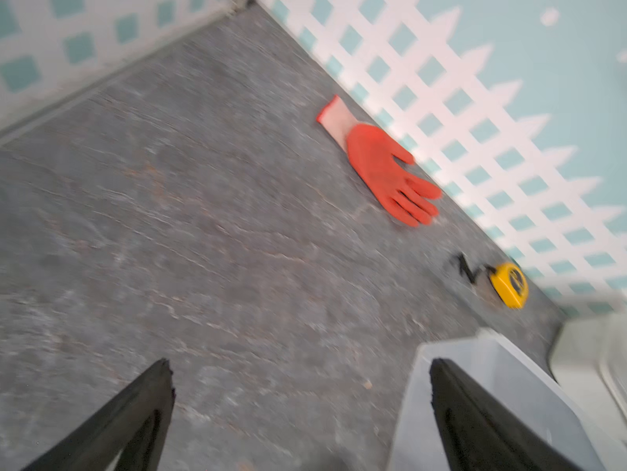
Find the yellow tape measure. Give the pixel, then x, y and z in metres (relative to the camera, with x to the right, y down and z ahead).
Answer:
(509, 286), at (0.309, 0.076, 0.438)

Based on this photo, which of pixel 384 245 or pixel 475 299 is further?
pixel 475 299

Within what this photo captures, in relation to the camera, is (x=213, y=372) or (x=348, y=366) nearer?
(x=213, y=372)

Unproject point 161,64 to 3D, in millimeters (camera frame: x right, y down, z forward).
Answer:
(-171, -179, 281)

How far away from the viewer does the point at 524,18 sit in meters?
0.320

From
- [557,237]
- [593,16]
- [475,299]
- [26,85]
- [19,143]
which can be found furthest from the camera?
[557,237]

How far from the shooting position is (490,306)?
0.440 metres

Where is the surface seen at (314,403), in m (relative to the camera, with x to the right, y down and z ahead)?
(0.001, 0.150, 0.257)

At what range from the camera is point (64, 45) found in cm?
24.2

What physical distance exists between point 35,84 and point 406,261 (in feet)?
1.517

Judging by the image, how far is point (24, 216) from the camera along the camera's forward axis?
189 mm

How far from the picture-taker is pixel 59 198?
0.203 meters

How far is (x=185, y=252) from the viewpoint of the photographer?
238mm

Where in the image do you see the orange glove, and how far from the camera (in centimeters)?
(386, 176), 38.7 centimeters

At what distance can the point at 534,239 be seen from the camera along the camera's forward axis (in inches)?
20.14

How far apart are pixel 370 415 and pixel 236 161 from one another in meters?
0.293

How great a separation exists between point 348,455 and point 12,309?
297 millimetres

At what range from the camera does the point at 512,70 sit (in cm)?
35.7

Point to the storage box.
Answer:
[509,367]

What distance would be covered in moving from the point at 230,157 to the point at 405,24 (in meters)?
0.306
